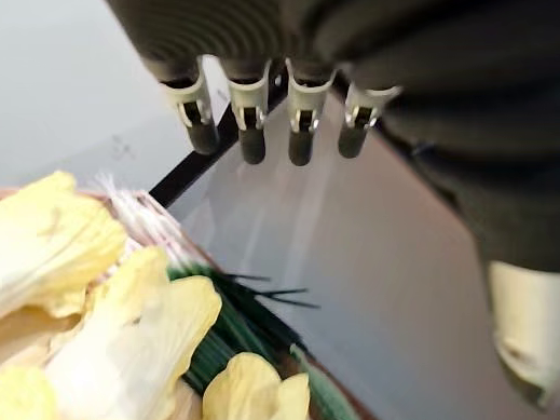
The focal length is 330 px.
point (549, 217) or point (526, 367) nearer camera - Point (549, 217).
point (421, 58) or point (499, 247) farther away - Point (499, 247).
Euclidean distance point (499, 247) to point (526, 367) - 3.1 inches.
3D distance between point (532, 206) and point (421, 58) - 2.2 inches.
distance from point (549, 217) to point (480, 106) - 1.6 inches.
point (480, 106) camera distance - 2.8 inches.
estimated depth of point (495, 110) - 2.8 inches.
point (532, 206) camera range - 3.4 inches.
